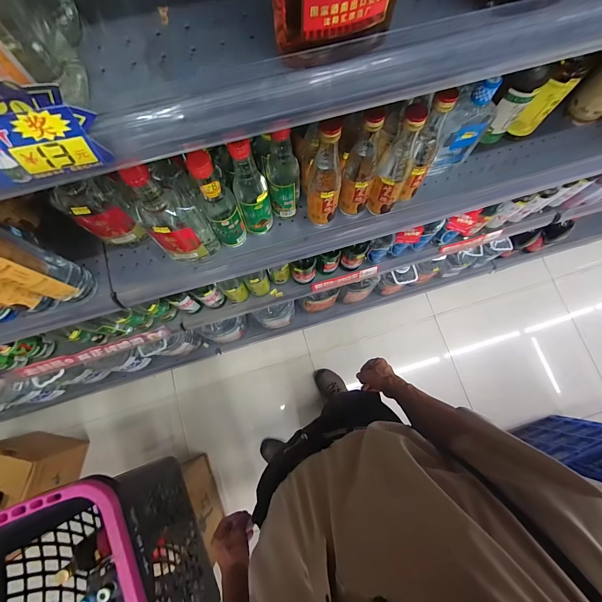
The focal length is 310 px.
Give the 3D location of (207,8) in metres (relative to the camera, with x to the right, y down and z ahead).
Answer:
(-0.080, -0.253, 0.263)

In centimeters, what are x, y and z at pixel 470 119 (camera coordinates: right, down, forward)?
(27.9, -29.8, 50.1)

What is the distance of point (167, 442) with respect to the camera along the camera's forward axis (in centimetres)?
125.7

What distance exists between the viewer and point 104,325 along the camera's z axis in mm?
763

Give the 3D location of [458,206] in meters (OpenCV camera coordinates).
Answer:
(0.335, -0.202, 0.650)

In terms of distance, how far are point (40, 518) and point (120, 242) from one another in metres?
0.79

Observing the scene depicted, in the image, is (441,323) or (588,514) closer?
(588,514)

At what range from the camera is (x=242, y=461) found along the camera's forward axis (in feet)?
4.11

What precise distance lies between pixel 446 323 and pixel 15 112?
2.23 metres

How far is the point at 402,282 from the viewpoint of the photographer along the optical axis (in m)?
1.09

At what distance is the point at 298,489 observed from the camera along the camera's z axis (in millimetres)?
360

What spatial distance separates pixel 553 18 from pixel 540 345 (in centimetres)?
149.8

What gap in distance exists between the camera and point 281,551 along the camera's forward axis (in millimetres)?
304

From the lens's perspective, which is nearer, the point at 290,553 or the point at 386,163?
the point at 290,553

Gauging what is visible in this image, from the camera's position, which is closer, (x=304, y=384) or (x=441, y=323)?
(x=304, y=384)

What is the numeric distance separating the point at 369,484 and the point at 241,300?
2.092 feet

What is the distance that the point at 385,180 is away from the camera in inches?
19.22

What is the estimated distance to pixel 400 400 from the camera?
0.58 metres

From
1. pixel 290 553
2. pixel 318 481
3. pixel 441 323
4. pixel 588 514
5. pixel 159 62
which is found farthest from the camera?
pixel 441 323

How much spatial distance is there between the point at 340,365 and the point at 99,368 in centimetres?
93.3

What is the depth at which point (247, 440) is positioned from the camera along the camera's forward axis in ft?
4.17

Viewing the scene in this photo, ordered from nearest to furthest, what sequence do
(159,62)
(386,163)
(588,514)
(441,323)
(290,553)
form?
(588,514)
(159,62)
(290,553)
(386,163)
(441,323)

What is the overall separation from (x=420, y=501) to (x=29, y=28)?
0.42 metres
